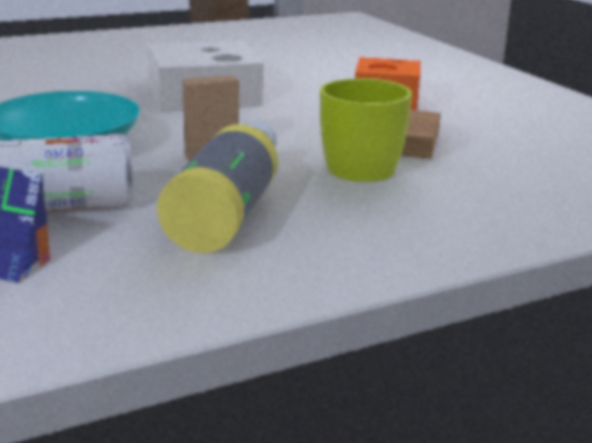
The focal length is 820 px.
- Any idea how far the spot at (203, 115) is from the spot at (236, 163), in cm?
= 14.0
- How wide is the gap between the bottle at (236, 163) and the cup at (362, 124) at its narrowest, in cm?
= 3.7
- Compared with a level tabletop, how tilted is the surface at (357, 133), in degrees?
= 86
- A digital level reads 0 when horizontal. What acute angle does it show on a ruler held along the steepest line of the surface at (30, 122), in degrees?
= 39
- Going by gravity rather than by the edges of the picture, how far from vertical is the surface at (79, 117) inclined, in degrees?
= 52
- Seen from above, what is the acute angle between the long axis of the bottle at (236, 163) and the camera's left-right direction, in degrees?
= 77
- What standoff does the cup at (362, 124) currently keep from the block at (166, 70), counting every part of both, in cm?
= 15.5
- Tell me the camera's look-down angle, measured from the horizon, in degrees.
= 26
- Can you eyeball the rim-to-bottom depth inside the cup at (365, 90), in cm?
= 6.2
